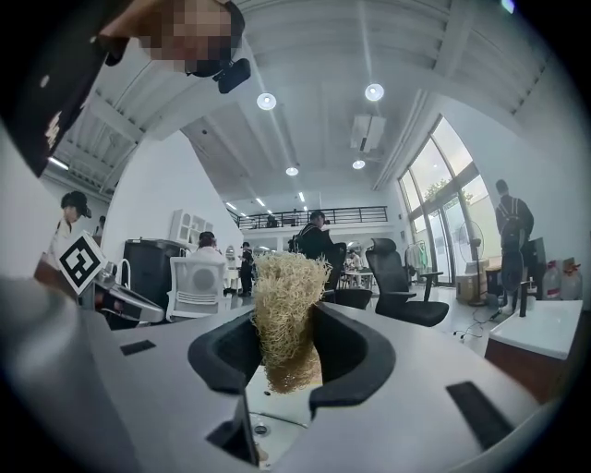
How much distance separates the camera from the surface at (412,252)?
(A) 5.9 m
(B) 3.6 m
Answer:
(B) 3.6 m
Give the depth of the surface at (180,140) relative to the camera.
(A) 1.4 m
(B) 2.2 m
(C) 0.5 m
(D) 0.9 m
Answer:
(B) 2.2 m
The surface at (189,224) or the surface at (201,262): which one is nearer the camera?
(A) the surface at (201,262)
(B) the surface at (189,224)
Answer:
(A) the surface at (201,262)
